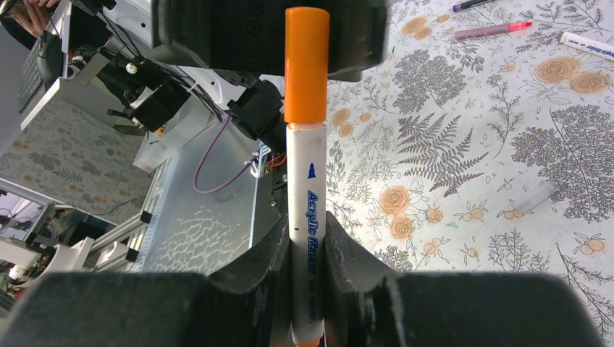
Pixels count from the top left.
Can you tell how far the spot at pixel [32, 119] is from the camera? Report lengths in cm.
Approximately 77.8 cm
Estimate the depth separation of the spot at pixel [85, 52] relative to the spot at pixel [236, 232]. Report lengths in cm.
Approximately 21.1 cm
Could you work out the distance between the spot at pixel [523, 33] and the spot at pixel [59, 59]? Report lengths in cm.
Approximately 81.2 cm
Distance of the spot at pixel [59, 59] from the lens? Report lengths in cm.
Approximately 61.7 cm
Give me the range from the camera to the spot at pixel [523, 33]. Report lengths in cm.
Approximately 41.2 cm
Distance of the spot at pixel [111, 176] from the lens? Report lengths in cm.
Approximately 215.0 cm
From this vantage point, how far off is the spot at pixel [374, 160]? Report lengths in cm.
Approximately 45.2 cm
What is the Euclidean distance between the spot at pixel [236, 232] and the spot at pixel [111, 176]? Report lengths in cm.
Approximately 202.7 cm
